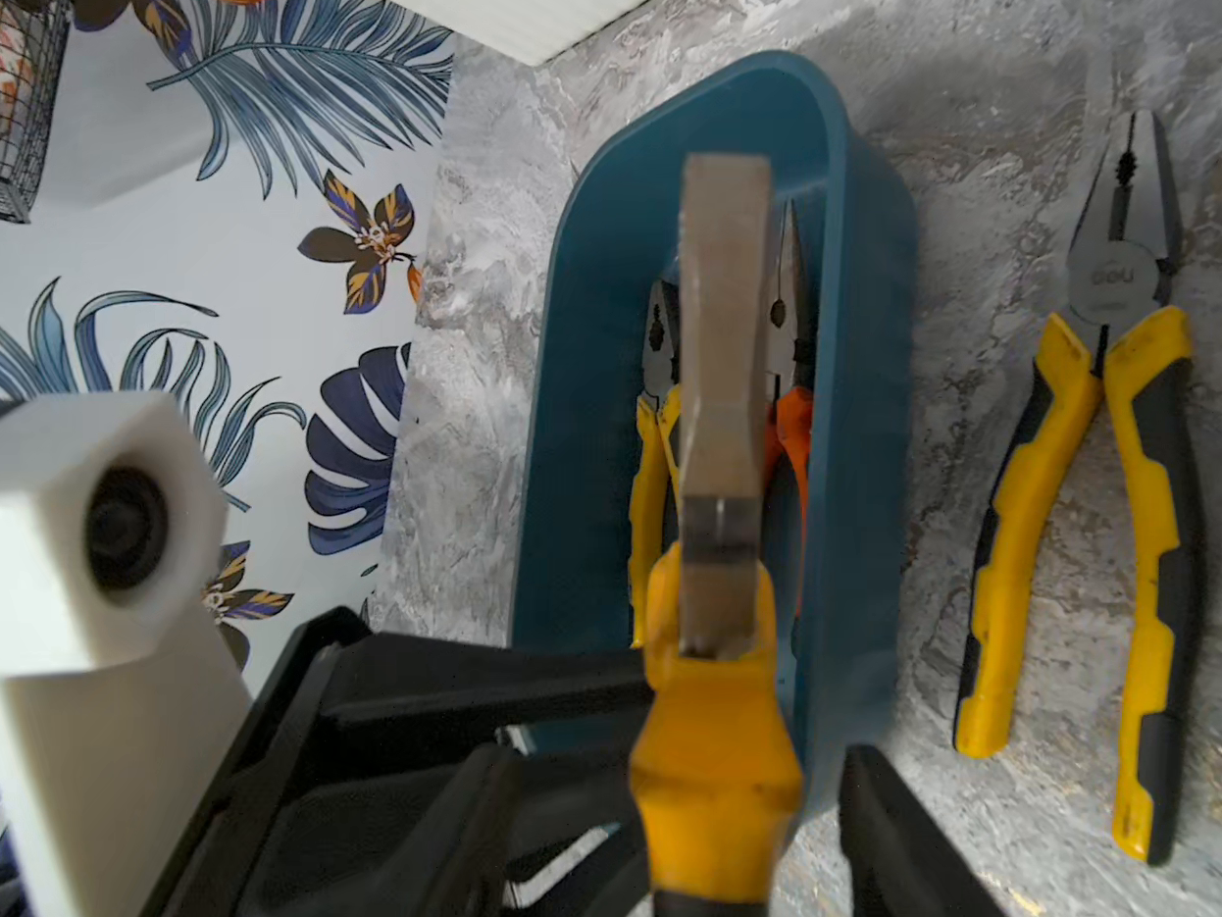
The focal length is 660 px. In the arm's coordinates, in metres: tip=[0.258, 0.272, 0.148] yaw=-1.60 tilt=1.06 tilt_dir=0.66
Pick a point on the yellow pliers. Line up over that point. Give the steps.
Yellow pliers: at (1118, 348)
Where the gripper would land: (1060, 709)
Gap right in the picture ≈ 0.033 m
Gap up in the picture ≈ 0.085 m
Picture right, in the arm's axes = (cos(yaw), sin(yaw)) = (cos(-1.60), sin(-1.60)) = (-0.029, -1.000)
Picture up, in the arm's axes = (-sin(yaw), cos(yaw)) = (1.000, -0.029)
Move = gap right × picture right + gap up × picture up = 0.033 × (-0.029, -1.000) + 0.085 × (1.000, -0.029) = (0.084, -0.035) m
Target = tip + move = (0.258, 0.272) + (0.084, -0.035) = (0.342, 0.237) m
Distance to move = √(0.084² + (-0.035)²) = 0.091 m
Already lined up (within 0.02 m)? 0.091 ≥ 0.02, so no
